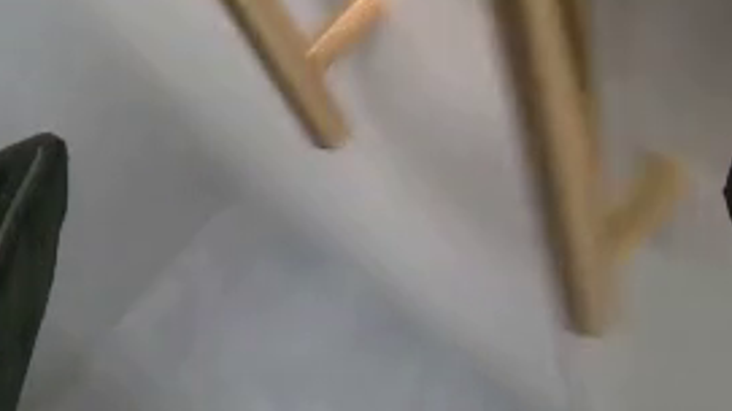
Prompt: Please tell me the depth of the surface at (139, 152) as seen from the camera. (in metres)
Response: 0.750

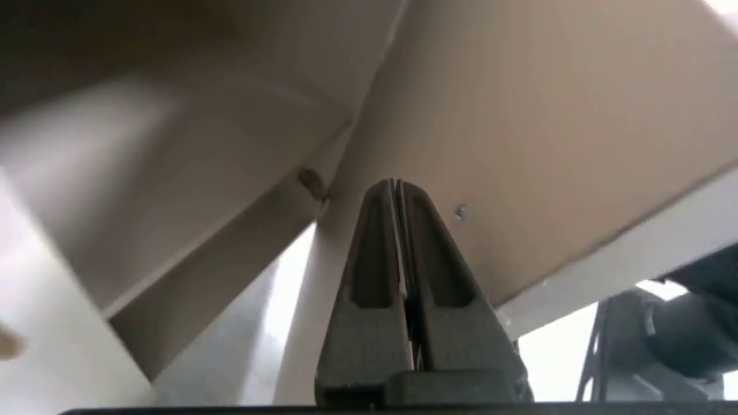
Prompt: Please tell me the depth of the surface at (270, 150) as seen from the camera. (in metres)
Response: 0.411

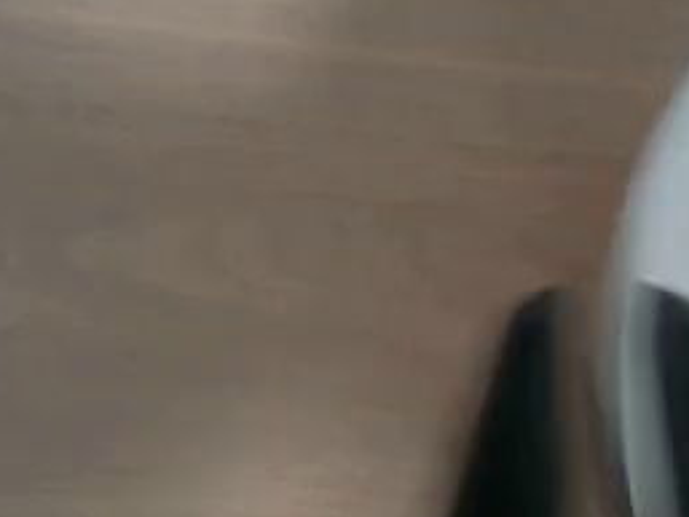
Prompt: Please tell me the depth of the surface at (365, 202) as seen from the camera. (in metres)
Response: 0.148

